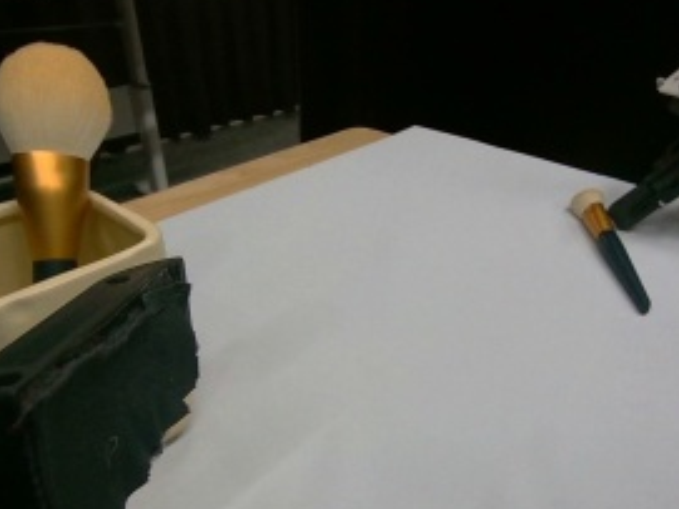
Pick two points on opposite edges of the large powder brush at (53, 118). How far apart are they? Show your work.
Real size ≈ 8.3 cm
Opposite edges: (34, 43), (82, 230)
Apparent size = √((82 − 34)² + (230 − 43)²) = 193 px
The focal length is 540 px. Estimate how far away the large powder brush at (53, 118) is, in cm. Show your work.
Distance from the camera = focal length × real size / apparent size = 540 × 8.3 / 193 = 23.2 cm
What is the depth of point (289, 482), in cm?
25.1
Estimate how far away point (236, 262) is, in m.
0.412
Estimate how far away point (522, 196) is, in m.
0.546
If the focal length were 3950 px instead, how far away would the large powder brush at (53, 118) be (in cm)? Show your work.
Distance from the camera = focal length × real size / apparent size = 3950 × 8.3 / 193 = 169.9 cm
